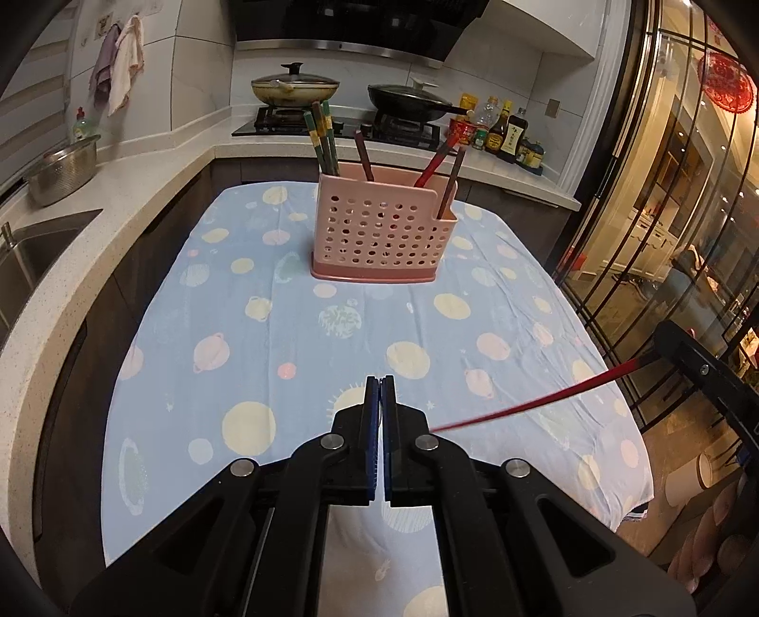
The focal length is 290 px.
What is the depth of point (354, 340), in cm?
32.3
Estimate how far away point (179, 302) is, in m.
0.304
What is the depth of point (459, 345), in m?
0.350
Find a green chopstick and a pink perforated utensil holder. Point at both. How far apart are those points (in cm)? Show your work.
Green chopstick: at (307, 114), depth ≈ 22.9 cm
Pink perforated utensil holder: at (378, 232), depth ≈ 35.0 cm
Difference in the image plane ≈ 11.4 cm
Depth difference = 35.0 - 22.9 = 12.1 cm
Straight-line distance = √(difference in the image plane² + depth difference²) = √(11.4² + 12.1²) = 16.6 cm
